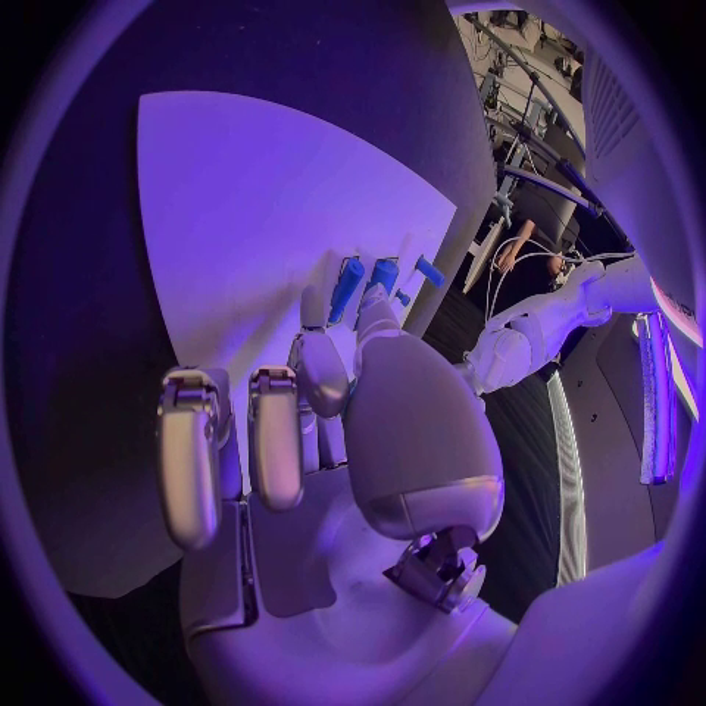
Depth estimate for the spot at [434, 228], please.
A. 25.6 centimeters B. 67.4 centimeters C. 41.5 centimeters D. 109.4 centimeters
A.
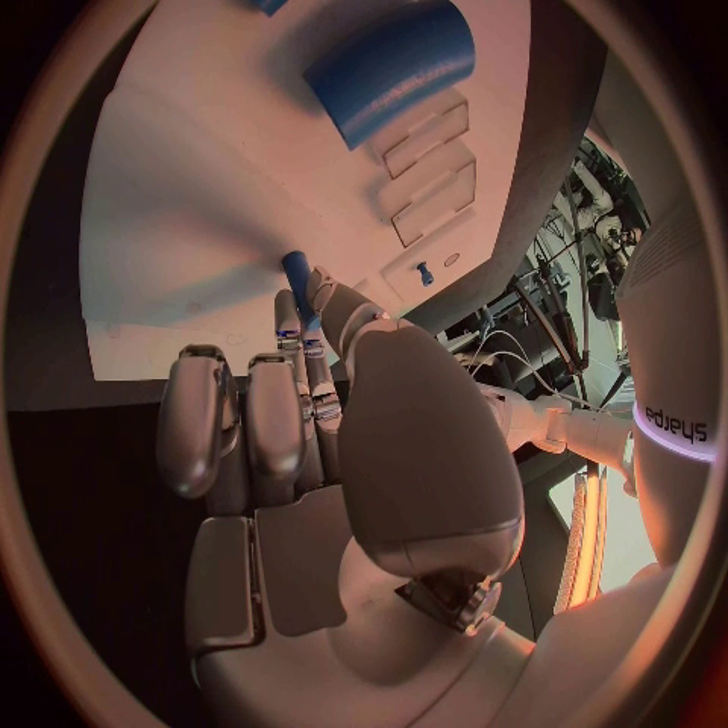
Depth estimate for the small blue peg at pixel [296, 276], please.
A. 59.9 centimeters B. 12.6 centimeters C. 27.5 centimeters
B.
